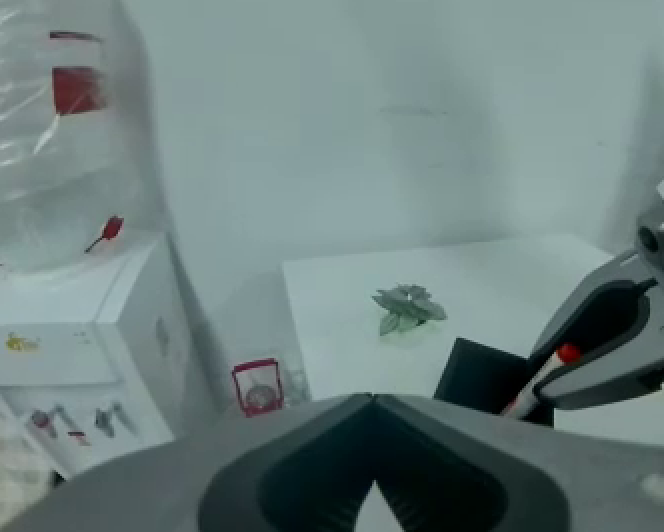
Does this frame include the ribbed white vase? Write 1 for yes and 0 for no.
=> 0
Would you say the spot at column 455, row 17 sits under 120 cm away from the camera? Write 1 for yes and 0 for no.
=> 1
Give me the depth of the marker. Round it.
=> roughly 16 cm
Estimate the extra distance from the camera to the spot at column 301, row 81 compared with the pen holder at pixel column 475, row 377. Round it.
=> roughly 25 cm
The spot at column 357, row 195 is how far from the spot at column 507, row 223? Round it.
=> roughly 46 cm
